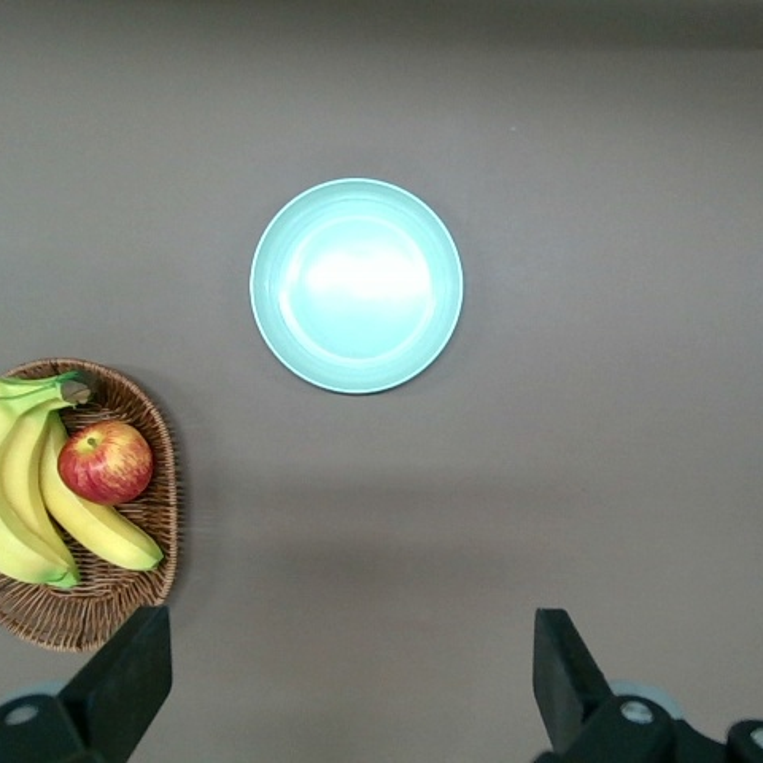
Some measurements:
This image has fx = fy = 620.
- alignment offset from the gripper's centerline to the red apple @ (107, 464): left 23.7 cm, down 3.6 cm
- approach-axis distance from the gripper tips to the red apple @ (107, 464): 36.5 cm
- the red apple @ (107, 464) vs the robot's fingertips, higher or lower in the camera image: higher
